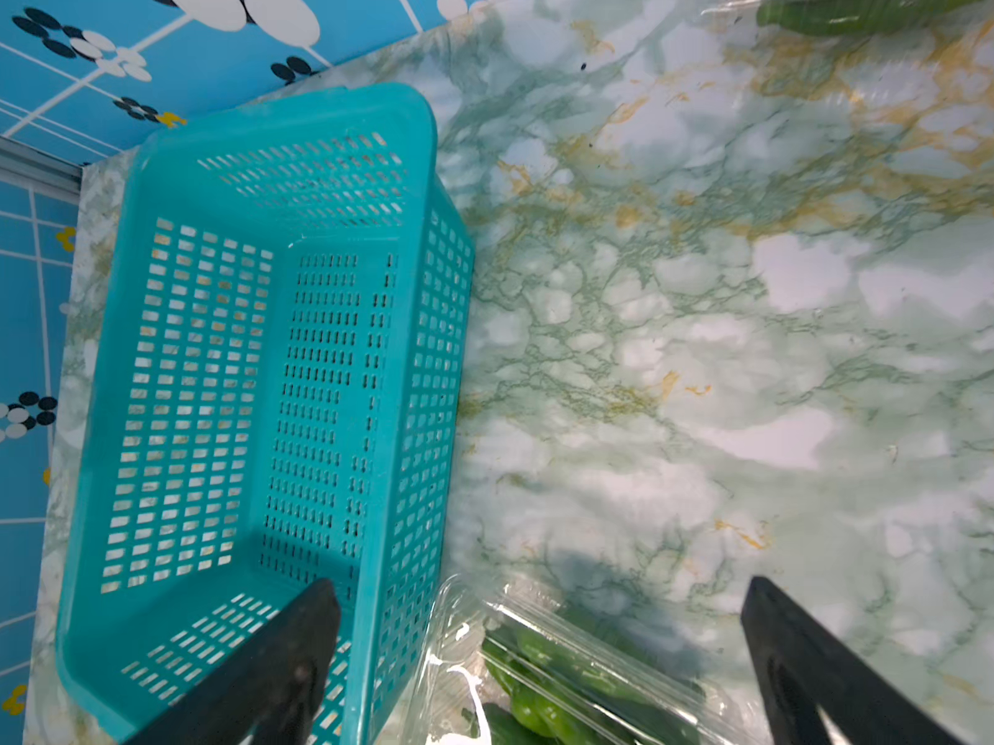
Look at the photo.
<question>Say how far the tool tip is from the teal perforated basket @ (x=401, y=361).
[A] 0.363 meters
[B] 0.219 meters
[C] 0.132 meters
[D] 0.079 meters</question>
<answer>[C] 0.132 meters</answer>
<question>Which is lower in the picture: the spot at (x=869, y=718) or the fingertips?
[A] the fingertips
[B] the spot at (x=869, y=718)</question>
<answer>[B] the spot at (x=869, y=718)</answer>
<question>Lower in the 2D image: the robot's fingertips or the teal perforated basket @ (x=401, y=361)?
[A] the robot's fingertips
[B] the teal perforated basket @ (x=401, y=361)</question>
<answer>[A] the robot's fingertips</answer>
